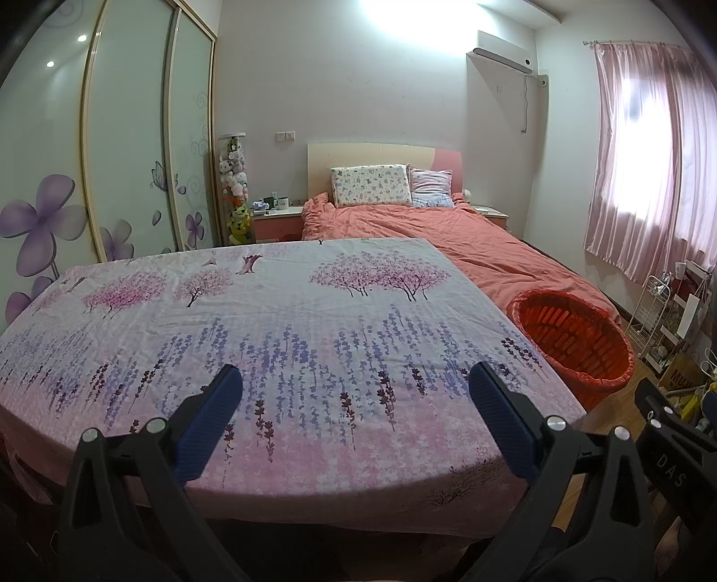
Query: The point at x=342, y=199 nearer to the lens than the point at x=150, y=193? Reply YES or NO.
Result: NO
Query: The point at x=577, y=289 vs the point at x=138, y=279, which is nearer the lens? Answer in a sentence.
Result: The closer one is the point at x=138, y=279.
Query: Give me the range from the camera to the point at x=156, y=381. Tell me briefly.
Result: 245 mm from the camera.
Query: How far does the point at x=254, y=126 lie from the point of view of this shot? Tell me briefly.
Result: About 1989 mm from the camera.
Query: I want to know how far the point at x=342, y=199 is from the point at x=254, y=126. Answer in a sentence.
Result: I get 1074 mm.
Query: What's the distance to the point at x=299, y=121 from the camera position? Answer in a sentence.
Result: The camera is 2045 mm from the point at x=299, y=121.
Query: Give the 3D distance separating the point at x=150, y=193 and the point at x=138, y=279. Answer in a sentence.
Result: It comes to 1126 mm.
